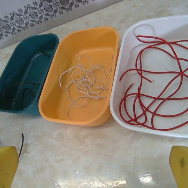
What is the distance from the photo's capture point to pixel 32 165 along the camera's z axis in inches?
13.81

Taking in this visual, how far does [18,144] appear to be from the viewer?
1.282 feet

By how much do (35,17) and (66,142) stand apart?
1.450ft

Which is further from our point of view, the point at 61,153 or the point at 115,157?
the point at 61,153

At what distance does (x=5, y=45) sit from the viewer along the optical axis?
0.627 m

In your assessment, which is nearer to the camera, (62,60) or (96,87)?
(96,87)

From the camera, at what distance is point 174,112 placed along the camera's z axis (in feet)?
0.949

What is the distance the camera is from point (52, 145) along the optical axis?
355 millimetres

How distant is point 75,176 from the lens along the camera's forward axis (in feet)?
1.004

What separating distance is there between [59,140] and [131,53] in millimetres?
268

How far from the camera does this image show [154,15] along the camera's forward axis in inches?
16.56

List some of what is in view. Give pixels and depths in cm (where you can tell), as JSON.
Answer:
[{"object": "red cable", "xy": [168, 87]}, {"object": "orange bin", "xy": [85, 43], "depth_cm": 42.6}, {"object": "white cable", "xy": [85, 84]}, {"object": "white bin", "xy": [163, 19], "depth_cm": 32.2}]

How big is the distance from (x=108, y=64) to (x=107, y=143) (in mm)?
196

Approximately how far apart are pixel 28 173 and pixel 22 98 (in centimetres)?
21.3

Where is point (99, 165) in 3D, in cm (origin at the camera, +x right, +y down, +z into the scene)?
(1.0, 14.0, 30.0)

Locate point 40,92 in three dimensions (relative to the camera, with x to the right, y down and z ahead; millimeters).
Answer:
(-123, -3, 357)

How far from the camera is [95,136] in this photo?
1.078 feet

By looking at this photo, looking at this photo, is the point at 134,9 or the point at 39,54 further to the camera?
the point at 39,54
